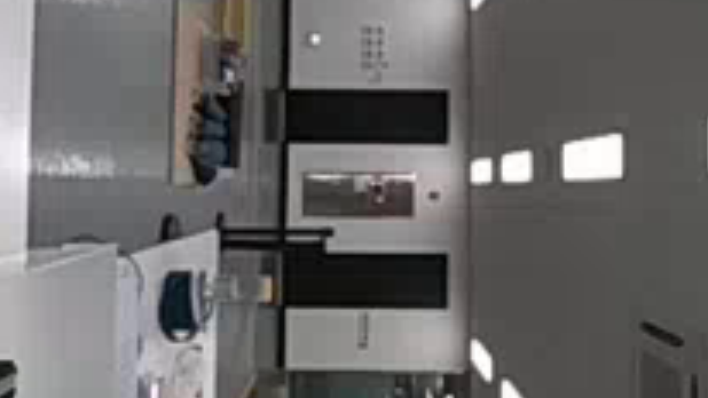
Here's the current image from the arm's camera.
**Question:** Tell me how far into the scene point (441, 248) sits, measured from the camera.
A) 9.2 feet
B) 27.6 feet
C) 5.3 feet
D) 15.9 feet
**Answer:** B

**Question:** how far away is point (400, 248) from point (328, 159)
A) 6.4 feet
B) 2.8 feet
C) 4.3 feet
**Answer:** C

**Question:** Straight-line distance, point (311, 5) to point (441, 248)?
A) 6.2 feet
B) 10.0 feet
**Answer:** B

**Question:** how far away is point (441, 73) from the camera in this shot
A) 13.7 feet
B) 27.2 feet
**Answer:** B

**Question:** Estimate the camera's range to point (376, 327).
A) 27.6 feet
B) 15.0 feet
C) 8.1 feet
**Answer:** A

